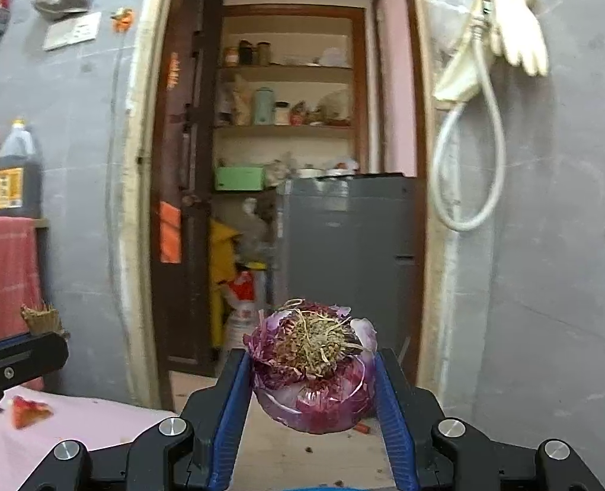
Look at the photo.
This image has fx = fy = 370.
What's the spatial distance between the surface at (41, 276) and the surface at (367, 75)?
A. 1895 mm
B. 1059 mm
A
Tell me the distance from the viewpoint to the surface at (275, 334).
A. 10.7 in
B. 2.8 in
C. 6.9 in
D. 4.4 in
D
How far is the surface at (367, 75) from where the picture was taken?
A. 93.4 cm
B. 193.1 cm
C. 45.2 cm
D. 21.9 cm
B
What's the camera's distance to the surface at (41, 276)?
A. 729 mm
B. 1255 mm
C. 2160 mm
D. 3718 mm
A
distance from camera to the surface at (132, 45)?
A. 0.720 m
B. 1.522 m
A
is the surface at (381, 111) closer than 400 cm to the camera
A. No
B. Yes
B
